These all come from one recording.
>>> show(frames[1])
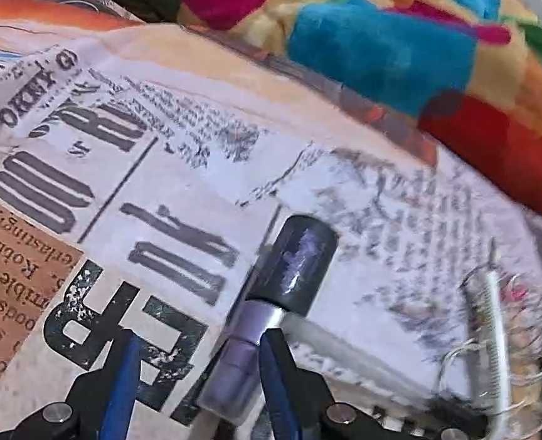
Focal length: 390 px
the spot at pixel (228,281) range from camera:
16 cm
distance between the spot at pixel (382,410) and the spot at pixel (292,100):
19 cm
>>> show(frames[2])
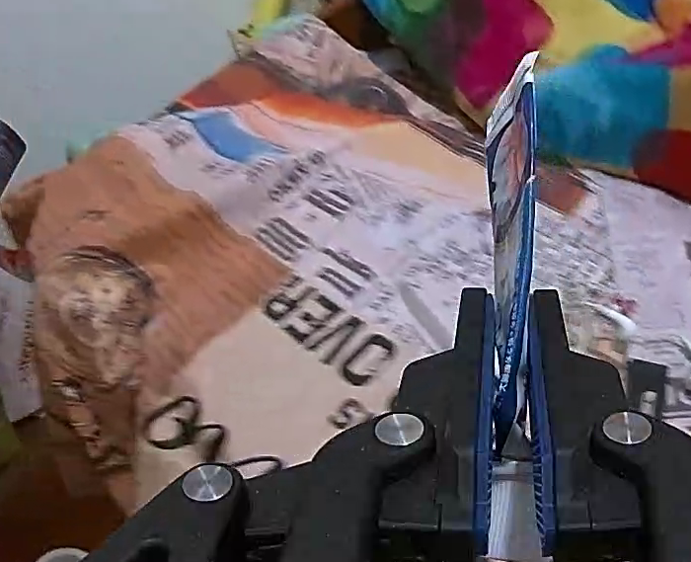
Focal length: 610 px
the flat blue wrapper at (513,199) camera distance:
12 cm
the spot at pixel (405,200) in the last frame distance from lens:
50 cm
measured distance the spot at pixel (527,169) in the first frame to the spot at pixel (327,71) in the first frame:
21 cm
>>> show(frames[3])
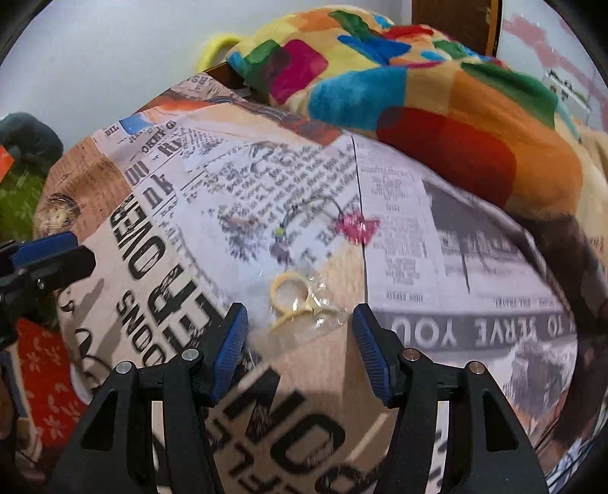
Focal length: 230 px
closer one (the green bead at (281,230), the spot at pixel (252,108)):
the green bead at (281,230)
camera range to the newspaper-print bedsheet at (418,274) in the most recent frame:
13 cm
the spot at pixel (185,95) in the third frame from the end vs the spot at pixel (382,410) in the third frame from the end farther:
the spot at pixel (185,95) in the third frame from the end
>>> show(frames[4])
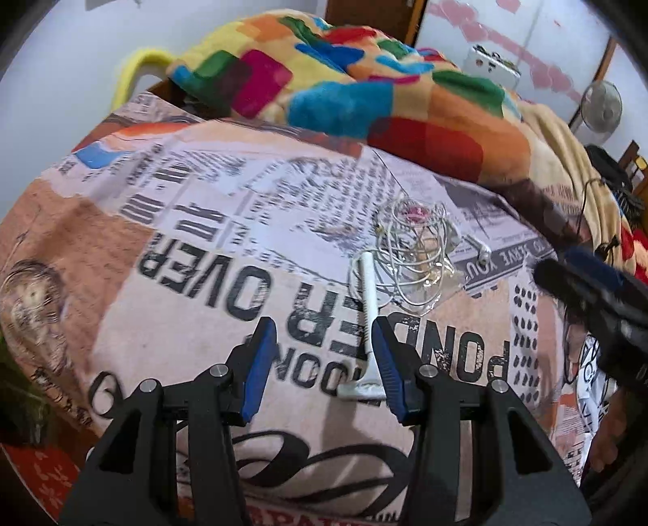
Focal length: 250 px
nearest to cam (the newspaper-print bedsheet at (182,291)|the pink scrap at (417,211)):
the newspaper-print bedsheet
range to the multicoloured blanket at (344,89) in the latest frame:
31 cm
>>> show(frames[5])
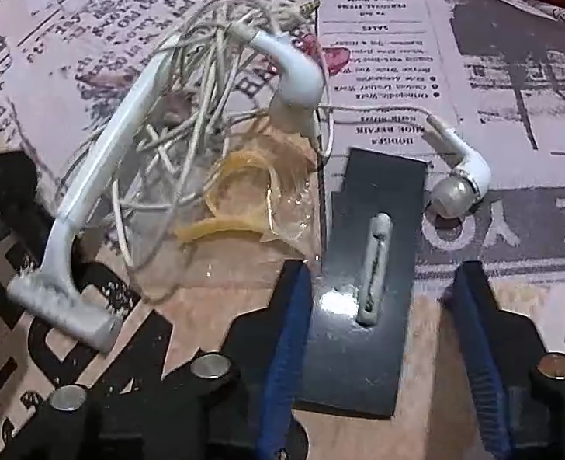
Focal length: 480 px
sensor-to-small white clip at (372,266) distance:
13 cm
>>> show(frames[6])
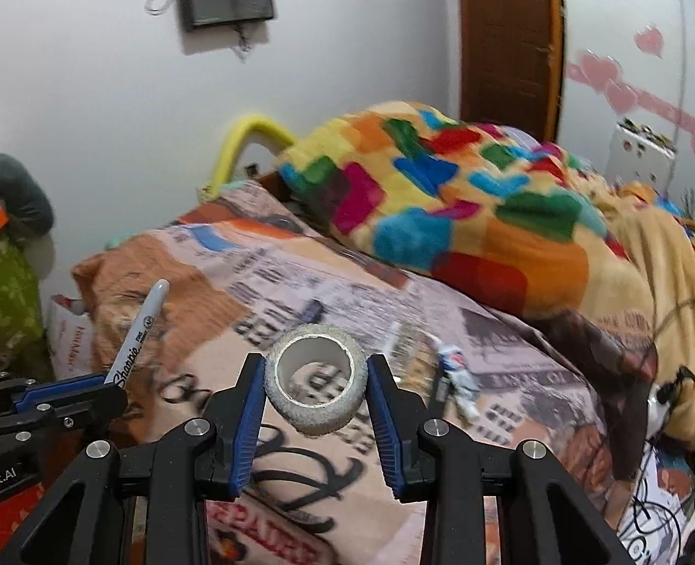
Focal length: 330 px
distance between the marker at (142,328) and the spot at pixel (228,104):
135 cm
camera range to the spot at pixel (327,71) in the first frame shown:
34 cm
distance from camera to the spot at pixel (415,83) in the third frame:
19 cm
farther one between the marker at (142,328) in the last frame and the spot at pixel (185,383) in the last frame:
the spot at pixel (185,383) in the last frame
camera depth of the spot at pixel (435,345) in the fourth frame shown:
16 cm
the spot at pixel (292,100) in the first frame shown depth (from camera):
24 cm
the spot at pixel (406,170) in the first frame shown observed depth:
23 cm
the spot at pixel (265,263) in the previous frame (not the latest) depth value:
14 cm
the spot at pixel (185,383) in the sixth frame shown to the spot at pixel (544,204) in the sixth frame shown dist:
62 cm
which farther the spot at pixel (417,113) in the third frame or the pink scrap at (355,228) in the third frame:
the spot at pixel (417,113) in the third frame
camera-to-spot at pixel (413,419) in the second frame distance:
9 cm
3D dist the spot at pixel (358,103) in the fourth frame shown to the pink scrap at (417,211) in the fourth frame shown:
20 cm
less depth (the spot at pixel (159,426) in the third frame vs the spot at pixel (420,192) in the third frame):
the spot at pixel (159,426) in the third frame
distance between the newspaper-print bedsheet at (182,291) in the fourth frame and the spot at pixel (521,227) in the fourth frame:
37 cm
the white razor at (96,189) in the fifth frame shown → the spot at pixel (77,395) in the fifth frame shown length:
7 cm
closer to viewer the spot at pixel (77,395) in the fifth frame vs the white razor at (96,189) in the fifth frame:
the spot at pixel (77,395) in the fifth frame
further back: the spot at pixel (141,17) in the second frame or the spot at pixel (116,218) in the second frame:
the spot at pixel (141,17) in the second frame
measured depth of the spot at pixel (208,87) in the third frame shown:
45 cm
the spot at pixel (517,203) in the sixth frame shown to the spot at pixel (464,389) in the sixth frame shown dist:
34 cm
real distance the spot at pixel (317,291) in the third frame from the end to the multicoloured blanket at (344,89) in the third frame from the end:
32 cm
